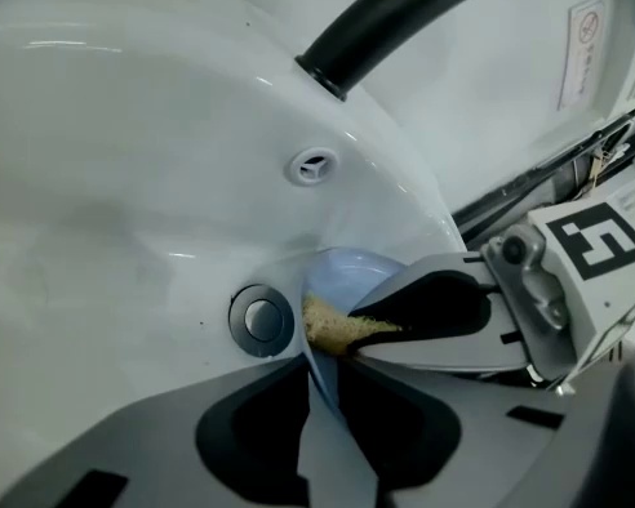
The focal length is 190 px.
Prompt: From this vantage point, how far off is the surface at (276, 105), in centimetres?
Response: 8.2 centimeters

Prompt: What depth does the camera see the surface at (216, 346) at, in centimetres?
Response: 11.9 centimeters

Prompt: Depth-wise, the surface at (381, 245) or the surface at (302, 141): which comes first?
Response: the surface at (302, 141)

